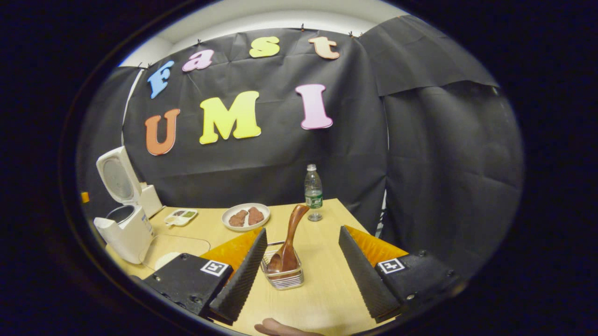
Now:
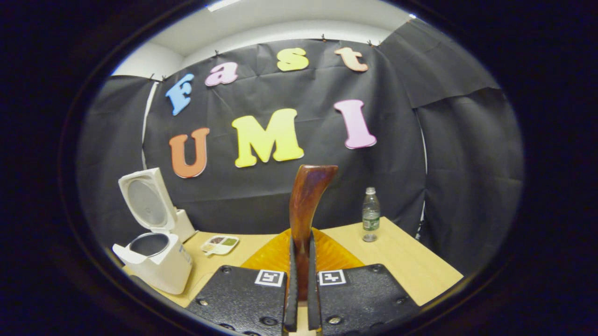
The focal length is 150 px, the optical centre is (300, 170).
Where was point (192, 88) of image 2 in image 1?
[170, 74]
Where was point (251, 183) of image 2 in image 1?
[212, 160]
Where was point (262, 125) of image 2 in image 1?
[226, 106]
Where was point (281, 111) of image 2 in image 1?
[245, 93]
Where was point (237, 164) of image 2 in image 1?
[201, 141]
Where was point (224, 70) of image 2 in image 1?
[201, 57]
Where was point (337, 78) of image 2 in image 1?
[304, 64]
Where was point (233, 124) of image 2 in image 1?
[201, 105]
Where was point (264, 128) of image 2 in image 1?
[228, 108]
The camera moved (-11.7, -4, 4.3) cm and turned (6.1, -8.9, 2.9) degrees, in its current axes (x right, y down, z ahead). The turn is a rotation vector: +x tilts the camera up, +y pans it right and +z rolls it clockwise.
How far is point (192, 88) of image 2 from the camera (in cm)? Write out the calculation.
Match in image 1: (170, 74)
Lens distortion: too large to triangulate
Depth by eye ≈ 63.2 cm
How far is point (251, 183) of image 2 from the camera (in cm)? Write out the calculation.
Match in image 1: (212, 160)
Lens distortion: too large to triangulate
Depth by eye ≈ 74.9 cm
